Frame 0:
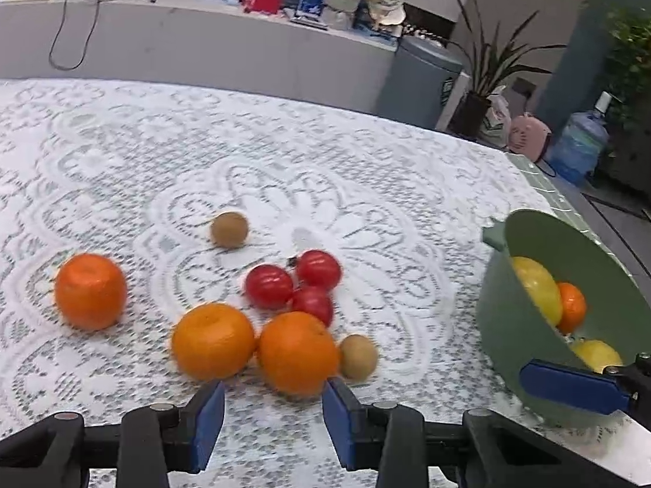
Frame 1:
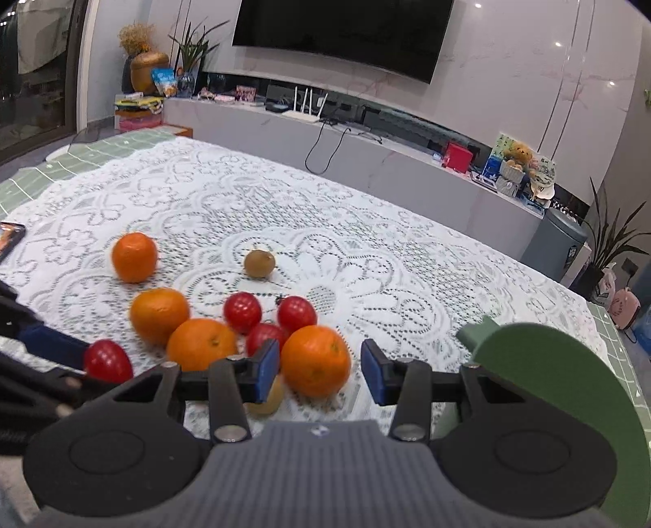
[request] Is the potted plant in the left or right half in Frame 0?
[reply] Right
